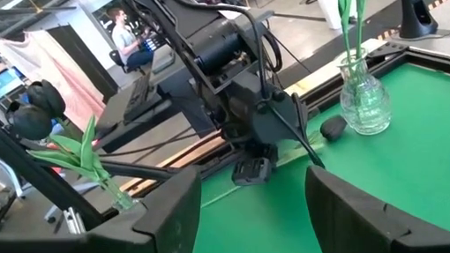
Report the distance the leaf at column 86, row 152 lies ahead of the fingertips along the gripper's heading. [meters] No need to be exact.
0.24 m
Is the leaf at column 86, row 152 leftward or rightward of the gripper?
left
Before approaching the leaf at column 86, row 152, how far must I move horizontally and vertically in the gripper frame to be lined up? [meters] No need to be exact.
left 0.19 m, down 0.10 m
